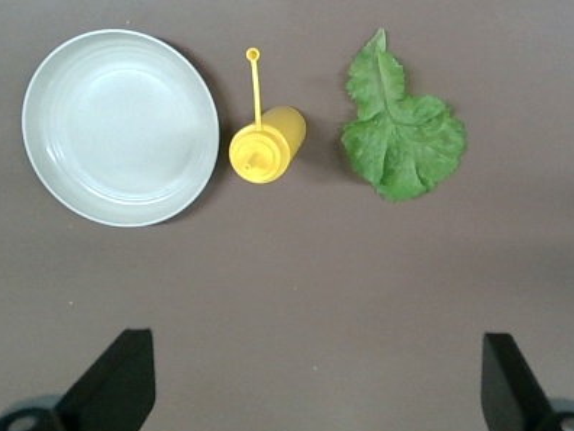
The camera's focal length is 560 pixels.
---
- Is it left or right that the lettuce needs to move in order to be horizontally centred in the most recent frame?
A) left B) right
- A)
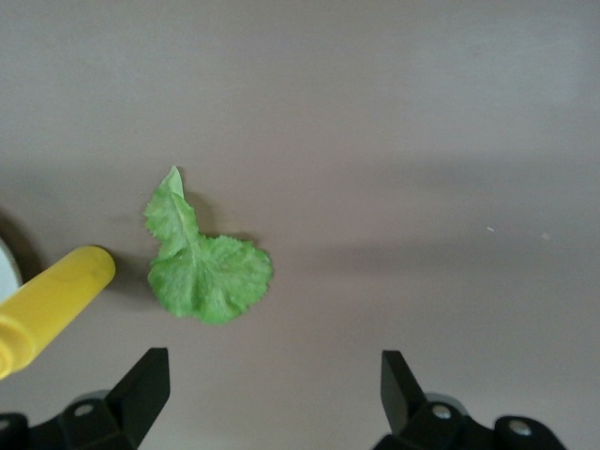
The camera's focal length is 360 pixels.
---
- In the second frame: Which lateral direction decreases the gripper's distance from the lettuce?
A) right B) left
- B)
